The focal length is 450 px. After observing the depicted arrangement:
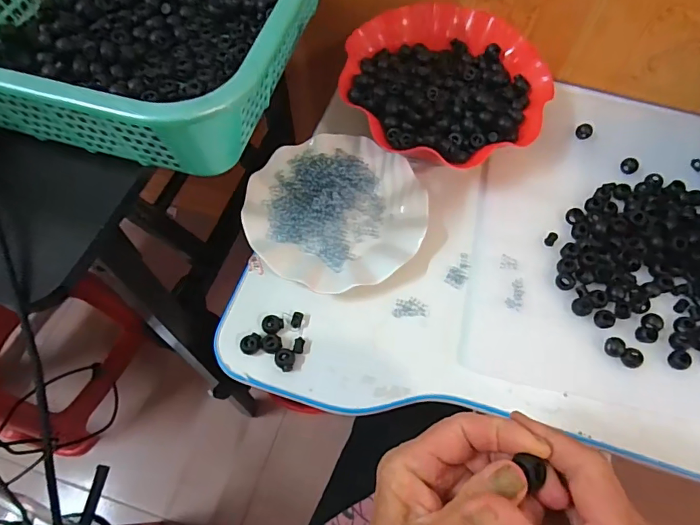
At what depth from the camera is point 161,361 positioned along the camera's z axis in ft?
3.264

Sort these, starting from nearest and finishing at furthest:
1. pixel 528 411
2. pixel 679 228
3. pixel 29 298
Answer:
pixel 29 298
pixel 528 411
pixel 679 228

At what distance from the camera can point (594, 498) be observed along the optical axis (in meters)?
0.200

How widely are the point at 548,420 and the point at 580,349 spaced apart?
0.239 feet

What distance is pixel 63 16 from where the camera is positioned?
16.92 inches

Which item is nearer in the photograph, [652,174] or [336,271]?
[336,271]

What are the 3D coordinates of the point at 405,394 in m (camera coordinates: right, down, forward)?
(0.050, 0.118, 0.396)

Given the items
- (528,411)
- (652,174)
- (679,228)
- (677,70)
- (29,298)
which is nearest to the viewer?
(29,298)

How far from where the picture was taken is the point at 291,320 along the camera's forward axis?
423mm

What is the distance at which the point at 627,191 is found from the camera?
0.487m

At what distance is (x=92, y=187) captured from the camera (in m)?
0.385

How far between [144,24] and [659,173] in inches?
21.73

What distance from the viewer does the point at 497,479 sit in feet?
0.701

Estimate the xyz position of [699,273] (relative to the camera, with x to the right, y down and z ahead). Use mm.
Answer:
(347, 11, 440)

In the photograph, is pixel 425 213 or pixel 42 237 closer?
pixel 42 237

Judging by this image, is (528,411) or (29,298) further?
(528,411)

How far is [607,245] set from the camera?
1.462ft

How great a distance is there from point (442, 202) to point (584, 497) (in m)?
0.341

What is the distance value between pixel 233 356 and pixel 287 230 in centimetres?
13.6

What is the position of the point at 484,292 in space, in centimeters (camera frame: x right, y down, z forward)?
(13.1, 2.9, 43.7)

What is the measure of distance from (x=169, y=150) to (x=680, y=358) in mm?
469

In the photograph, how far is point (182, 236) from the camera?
58.4cm

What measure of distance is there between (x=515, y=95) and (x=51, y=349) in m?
1.202
